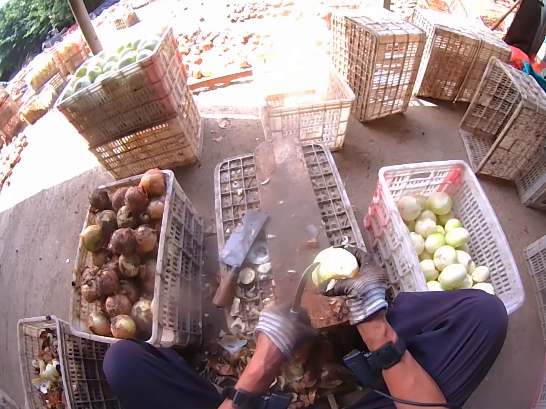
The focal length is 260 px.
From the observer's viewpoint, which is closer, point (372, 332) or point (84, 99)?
point (372, 332)

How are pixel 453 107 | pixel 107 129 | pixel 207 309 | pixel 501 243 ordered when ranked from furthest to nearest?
pixel 453 107 > pixel 107 129 > pixel 207 309 > pixel 501 243

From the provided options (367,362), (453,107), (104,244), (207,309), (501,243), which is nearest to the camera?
(367,362)

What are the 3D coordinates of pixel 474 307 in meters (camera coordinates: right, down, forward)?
(0.307, 0.157, 0.279)

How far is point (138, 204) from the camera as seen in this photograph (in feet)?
2.211

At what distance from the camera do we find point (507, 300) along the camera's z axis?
483mm

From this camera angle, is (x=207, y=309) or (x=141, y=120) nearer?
(x=207, y=309)

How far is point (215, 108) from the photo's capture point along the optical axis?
4.433ft

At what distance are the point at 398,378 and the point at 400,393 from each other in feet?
0.085

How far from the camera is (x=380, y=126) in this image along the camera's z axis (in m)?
1.178

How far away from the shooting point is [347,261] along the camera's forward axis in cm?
39.8

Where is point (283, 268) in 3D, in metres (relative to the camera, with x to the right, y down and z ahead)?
(0.022, 0.141, 0.553)

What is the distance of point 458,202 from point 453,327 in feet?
2.043

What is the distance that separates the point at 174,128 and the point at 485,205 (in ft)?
3.867

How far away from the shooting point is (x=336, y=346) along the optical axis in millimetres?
647

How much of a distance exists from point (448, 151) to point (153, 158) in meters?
1.456

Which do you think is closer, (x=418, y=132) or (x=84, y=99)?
(x=84, y=99)

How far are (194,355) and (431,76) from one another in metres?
1.711

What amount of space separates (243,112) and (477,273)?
129.5 centimetres

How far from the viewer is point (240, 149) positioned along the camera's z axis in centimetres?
117.9

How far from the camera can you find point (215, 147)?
1.201 meters

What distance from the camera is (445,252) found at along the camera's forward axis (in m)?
0.619

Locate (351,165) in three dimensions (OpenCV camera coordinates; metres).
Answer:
(0.337, -0.172, 1.064)
